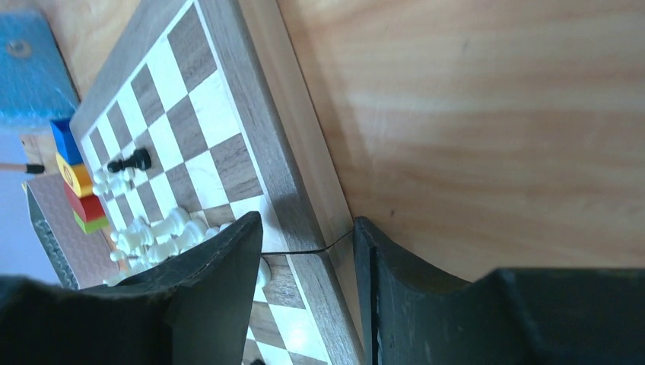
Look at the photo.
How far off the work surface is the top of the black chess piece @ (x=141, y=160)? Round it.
Its top is 3 centimeters up.

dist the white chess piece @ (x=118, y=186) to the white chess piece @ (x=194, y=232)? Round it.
It's about 12 centimeters.

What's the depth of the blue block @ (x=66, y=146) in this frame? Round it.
Around 34 centimeters.

